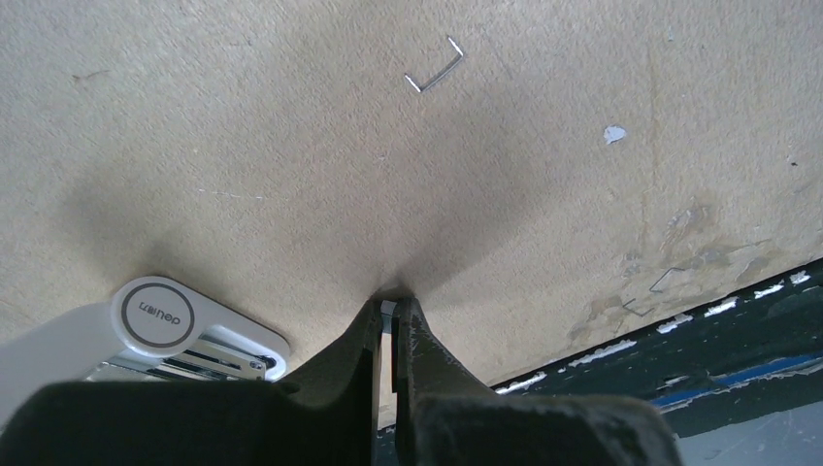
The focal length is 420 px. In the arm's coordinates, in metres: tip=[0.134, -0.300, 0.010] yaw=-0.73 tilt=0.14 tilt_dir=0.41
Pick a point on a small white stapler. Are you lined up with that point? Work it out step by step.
Small white stapler: at (160, 325)
Spot straight below the gripper: (395, 303)
Gap right in the image ~ -0.070 m
Gap up in the image ~ 0.014 m (measured parallel to the ground, though from here the point appears below the landing spot)
Image right, in the arm's axes = (cos(yaw), sin(yaw)) = (cos(-0.73), sin(-0.73)) = (0.745, -0.667)
Image up, in the arm's axes = (-sin(yaw), cos(yaw)) = (0.667, 0.745)
Move = gap right * image right + gap up * image up = -0.070 * (0.745, -0.667) + 0.014 * (0.667, 0.745) = (-0.043, 0.057) m
New position = tip + move = (0.134, -0.300) + (-0.043, 0.057) = (0.091, -0.243) m
Length of the move = sqrt((-0.043)**2 + 0.057**2) = 0.071 m
Lined up (within 0.02 m)? 0.071 >= 0.02, so no
